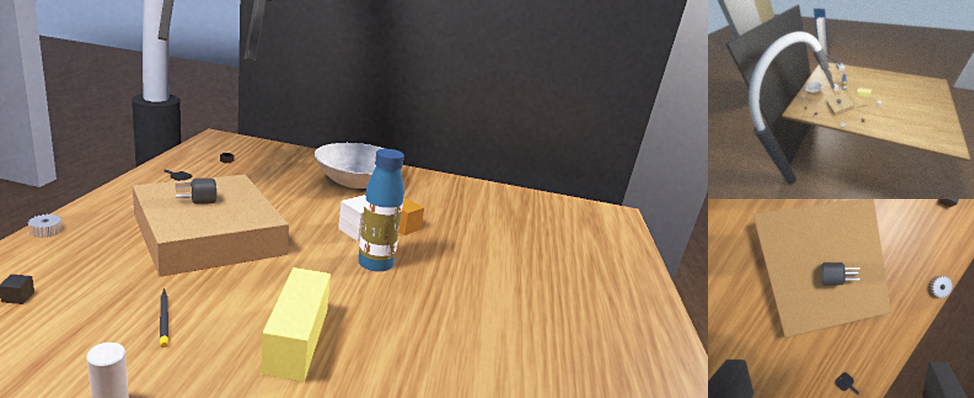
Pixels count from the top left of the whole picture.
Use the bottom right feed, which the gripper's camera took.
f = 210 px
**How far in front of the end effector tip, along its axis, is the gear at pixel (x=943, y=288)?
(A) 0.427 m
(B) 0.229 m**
(B) 0.229 m

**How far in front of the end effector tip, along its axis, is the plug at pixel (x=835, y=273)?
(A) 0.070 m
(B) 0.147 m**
(B) 0.147 m

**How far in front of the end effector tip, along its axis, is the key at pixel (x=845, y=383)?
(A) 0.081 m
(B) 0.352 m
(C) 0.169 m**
(C) 0.169 m

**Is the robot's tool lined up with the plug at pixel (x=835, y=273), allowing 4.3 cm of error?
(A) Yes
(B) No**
(A) Yes

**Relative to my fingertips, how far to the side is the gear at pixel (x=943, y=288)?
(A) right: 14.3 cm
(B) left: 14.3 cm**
(A) right: 14.3 cm

